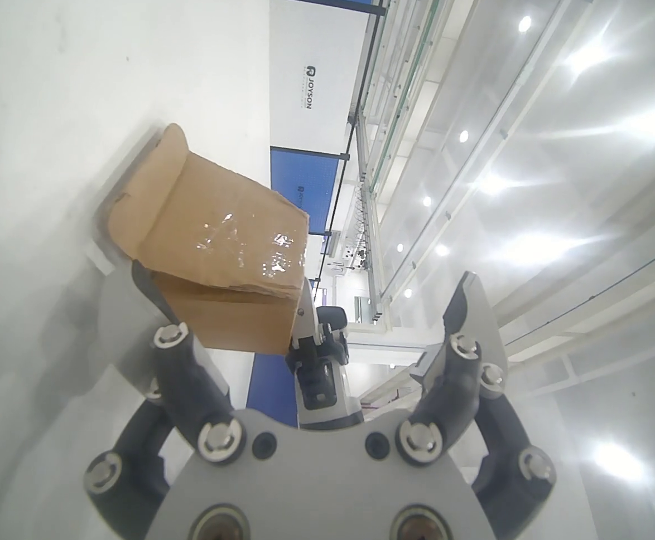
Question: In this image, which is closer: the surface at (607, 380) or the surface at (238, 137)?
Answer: surface at (238, 137)

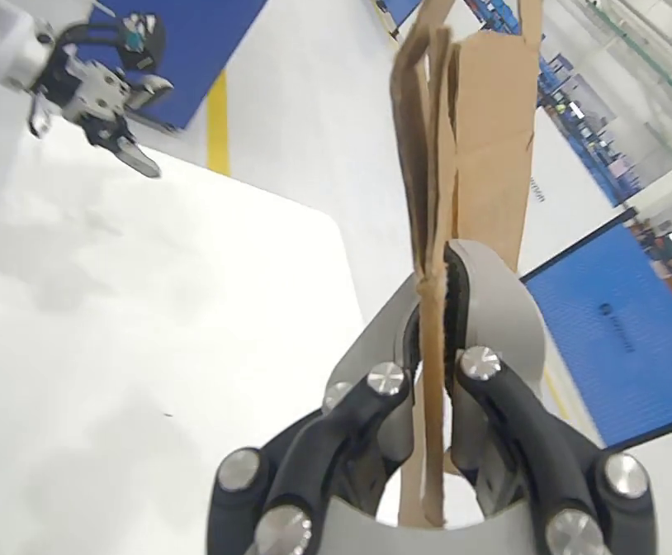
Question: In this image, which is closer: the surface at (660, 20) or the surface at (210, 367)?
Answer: surface at (210, 367)

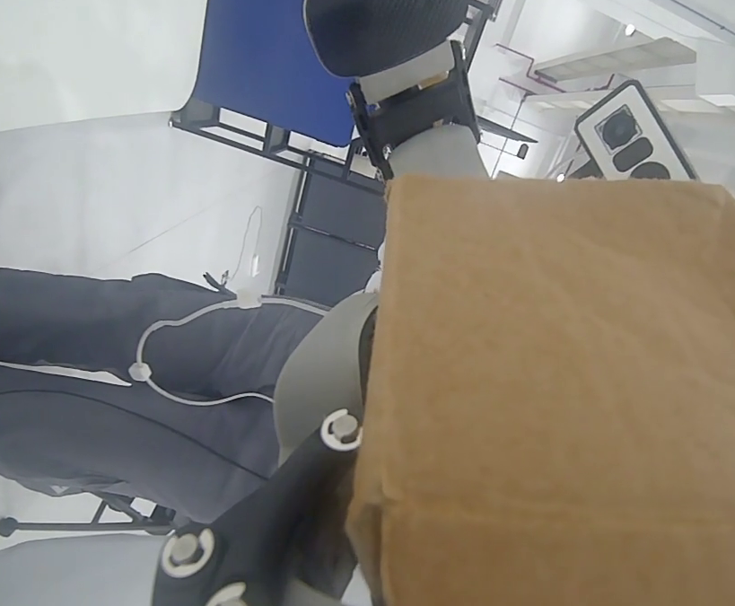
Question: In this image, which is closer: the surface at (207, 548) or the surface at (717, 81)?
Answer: surface at (207, 548)

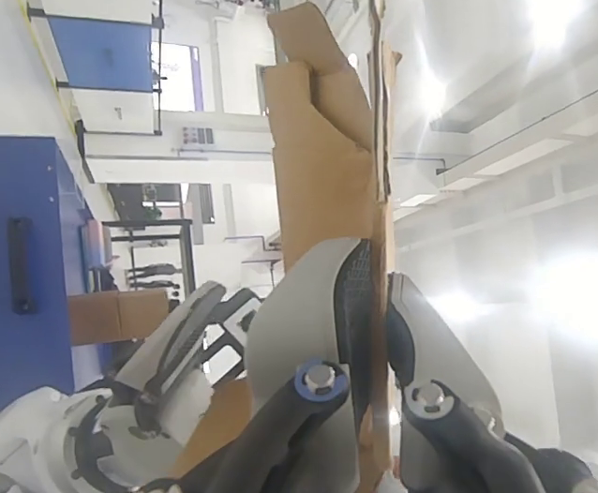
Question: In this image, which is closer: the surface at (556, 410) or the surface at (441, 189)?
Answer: surface at (556, 410)

